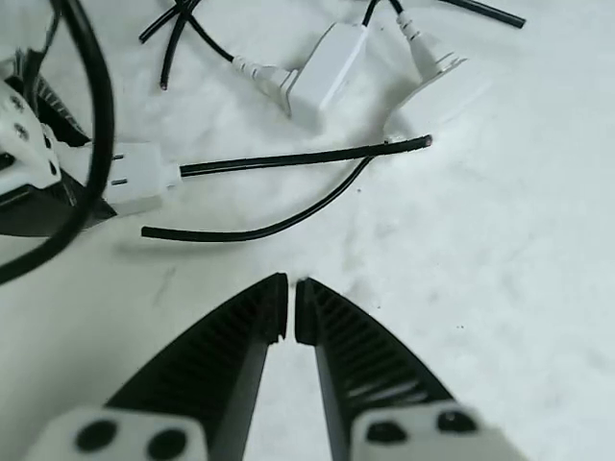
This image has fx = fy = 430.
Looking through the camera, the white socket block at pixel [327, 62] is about 20.5 cm away.
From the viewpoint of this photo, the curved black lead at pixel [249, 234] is 20.7 cm away.
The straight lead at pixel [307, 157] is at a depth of 22.2 cm.
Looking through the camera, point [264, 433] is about 18.5 cm away.
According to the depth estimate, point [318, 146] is 22.8 cm from the camera.
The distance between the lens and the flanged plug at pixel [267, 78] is 22.0 cm.
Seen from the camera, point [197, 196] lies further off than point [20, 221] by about 7.6 cm.
